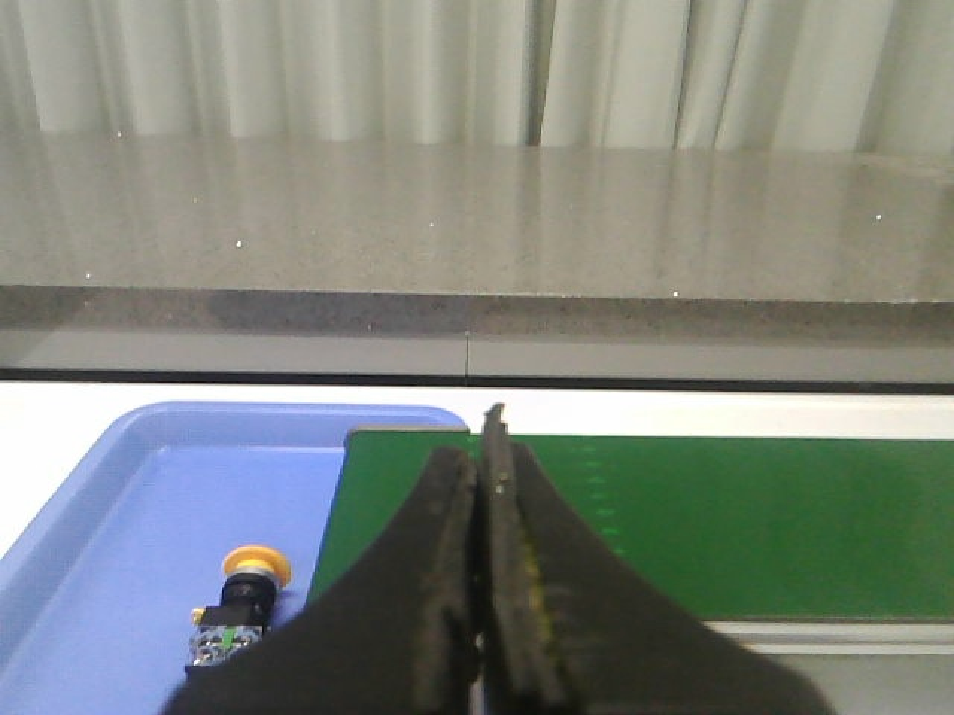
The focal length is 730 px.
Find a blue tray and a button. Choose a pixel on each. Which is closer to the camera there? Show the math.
Blue tray: pixel (133, 490), depth ≈ 51.8 cm
Button: pixel (239, 599), depth ≈ 39.5 cm
Depths: 39.5 < 51.8
Closer to the camera: button
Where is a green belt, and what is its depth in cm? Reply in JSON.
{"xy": [714, 505], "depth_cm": 41.7}
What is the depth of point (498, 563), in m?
0.080
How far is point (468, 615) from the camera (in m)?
0.080
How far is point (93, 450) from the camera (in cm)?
51.0
